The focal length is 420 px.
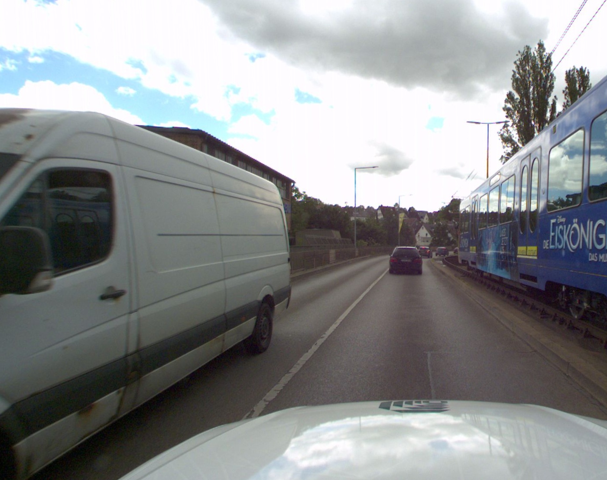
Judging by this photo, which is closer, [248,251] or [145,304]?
[145,304]

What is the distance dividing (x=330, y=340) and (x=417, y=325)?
181 centimetres

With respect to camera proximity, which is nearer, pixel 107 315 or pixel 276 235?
pixel 107 315

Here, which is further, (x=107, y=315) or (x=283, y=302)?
(x=283, y=302)

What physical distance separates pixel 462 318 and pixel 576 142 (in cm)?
415

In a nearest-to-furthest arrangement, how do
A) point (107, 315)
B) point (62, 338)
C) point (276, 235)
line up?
point (62, 338) → point (107, 315) → point (276, 235)

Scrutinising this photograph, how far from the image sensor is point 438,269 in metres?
25.7

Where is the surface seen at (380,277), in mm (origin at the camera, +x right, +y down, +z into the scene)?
(3687, 1733, 19374)

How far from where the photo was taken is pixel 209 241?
15.7 ft

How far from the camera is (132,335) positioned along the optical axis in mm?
3485

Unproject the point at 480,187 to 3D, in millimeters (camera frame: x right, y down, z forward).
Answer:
(6066, -1781, 13445)

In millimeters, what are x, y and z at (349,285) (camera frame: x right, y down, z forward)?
(1857, 1691, 16064)

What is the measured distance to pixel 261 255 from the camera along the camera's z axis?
6.27 m

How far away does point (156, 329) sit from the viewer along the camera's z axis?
150 inches

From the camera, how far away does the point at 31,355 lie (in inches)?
108

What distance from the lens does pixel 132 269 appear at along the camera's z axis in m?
3.19

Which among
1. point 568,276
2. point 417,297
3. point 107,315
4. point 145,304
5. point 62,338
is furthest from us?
point 417,297

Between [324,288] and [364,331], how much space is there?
7335mm

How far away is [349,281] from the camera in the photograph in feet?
57.9

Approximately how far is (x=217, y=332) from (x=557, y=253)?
195 inches

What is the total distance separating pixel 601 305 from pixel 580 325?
152 centimetres

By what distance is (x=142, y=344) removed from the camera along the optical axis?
3.65 meters

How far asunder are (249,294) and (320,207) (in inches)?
2820
